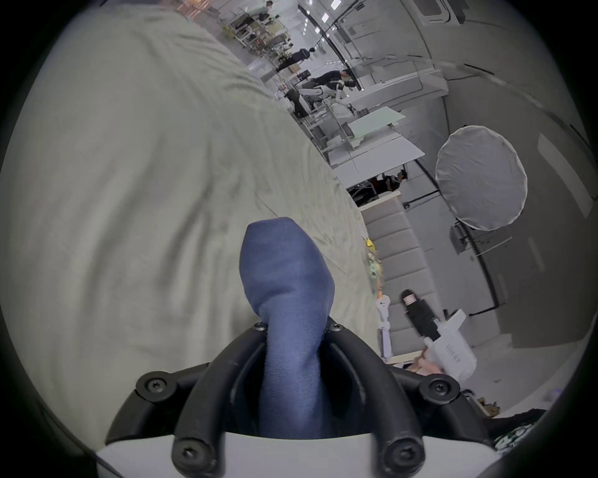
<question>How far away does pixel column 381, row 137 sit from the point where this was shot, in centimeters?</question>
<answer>The depth is 318.0 centimeters.</answer>
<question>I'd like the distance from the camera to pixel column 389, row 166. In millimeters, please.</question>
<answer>I'd estimate 2552 millimeters.</answer>
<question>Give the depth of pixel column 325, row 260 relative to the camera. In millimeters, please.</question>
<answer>Maybe 459 millimeters.</answer>
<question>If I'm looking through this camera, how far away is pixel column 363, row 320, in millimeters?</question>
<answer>569 millimeters from the camera.</answer>
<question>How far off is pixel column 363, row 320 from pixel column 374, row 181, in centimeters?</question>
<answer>Around 386.1 centimeters, point to point.</answer>
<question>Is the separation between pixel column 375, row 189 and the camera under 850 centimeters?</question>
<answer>Yes</answer>
